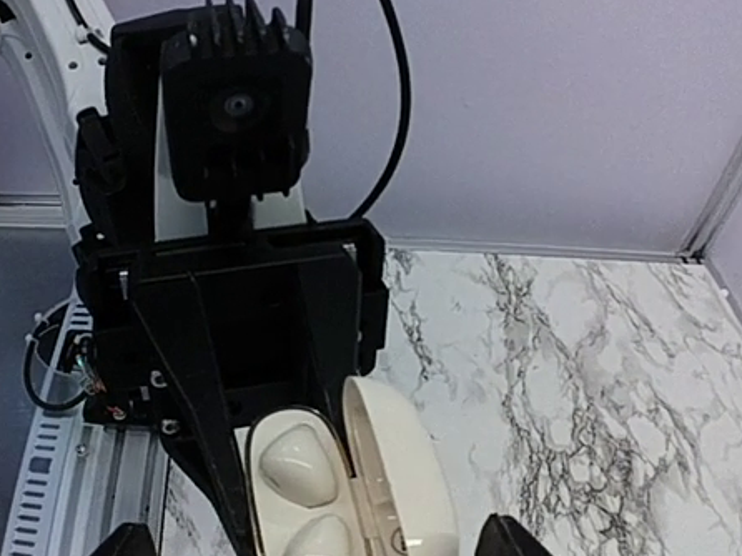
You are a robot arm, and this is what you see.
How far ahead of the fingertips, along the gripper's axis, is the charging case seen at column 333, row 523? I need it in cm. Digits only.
1.3

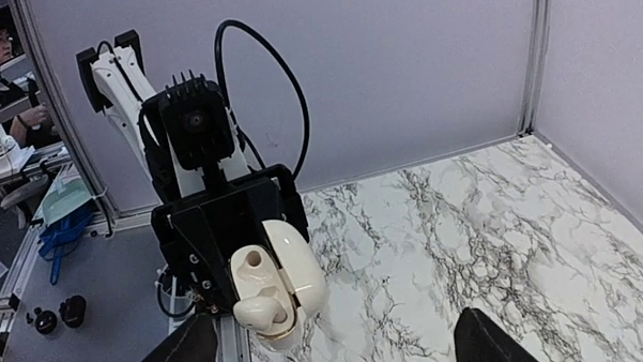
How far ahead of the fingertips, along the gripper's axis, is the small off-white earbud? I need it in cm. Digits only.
3.2

